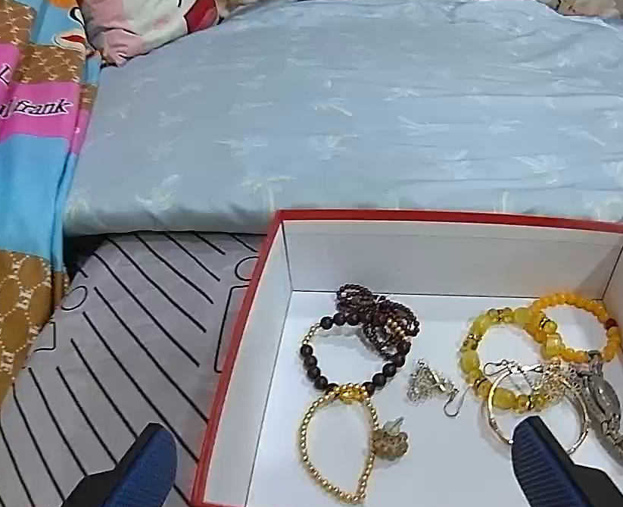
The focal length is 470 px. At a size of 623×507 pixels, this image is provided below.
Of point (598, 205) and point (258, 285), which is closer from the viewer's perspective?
point (258, 285)

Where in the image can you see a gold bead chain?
(335, 456)

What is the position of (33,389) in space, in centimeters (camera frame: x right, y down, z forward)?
(-18.4, 8.4, 25.7)

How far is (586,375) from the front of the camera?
0.733 ft

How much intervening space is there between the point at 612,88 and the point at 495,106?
270mm

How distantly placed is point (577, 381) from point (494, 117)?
12.21 inches

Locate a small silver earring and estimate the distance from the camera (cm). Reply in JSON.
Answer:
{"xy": [428, 384], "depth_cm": 24.4}

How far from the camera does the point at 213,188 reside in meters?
0.359

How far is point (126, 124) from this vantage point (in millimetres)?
485

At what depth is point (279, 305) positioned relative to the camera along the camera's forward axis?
28.2 centimetres

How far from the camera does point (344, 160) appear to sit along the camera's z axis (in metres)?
0.379

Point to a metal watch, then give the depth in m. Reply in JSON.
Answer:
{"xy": [604, 411], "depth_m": 0.206}

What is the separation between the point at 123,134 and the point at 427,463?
433 mm

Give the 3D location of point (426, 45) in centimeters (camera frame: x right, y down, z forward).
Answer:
(18.0, -33.8, 68.4)

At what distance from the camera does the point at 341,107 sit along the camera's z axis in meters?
0.472

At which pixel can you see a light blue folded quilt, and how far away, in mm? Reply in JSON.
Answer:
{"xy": [454, 120], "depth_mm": 441}

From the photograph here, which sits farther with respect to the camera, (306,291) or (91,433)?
(306,291)

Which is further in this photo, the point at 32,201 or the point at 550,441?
the point at 32,201

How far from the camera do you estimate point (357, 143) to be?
0.404 m

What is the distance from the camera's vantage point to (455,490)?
0.639 feet

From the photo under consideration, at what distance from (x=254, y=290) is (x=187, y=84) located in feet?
1.436
